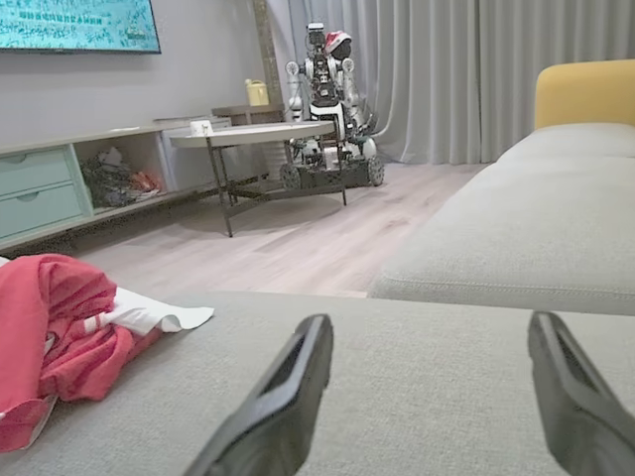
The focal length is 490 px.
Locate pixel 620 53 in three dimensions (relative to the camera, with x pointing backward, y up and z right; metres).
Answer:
(-3.142, 1.297, 2.065)

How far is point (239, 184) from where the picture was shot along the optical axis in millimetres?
3412

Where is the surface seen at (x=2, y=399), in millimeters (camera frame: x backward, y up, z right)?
(-413, -124, -236)

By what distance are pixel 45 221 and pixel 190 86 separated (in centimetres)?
145.5

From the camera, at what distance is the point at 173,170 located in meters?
2.86

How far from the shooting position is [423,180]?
335.6 cm

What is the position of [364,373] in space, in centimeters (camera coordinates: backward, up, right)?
(-40.9, -11.5, 3.9)

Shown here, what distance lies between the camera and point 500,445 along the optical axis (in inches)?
11.52

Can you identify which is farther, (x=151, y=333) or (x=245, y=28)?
(x=245, y=28)

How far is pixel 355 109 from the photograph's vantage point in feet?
11.12

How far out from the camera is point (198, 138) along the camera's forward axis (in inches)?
94.07

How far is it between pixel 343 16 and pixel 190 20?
51.03 inches

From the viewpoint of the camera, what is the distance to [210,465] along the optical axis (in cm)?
7.3

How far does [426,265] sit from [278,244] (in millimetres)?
1559

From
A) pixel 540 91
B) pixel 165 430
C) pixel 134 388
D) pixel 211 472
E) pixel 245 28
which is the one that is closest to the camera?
pixel 211 472

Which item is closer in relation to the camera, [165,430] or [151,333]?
[165,430]

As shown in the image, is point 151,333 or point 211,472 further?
point 151,333

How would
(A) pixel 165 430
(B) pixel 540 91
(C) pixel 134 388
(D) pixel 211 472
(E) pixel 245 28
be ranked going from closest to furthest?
(D) pixel 211 472
(A) pixel 165 430
(C) pixel 134 388
(B) pixel 540 91
(E) pixel 245 28

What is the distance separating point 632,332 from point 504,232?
1.293ft

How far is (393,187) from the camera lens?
3.24m

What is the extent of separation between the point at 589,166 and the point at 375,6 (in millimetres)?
3174

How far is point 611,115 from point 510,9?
1399mm

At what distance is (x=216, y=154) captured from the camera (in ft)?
8.54
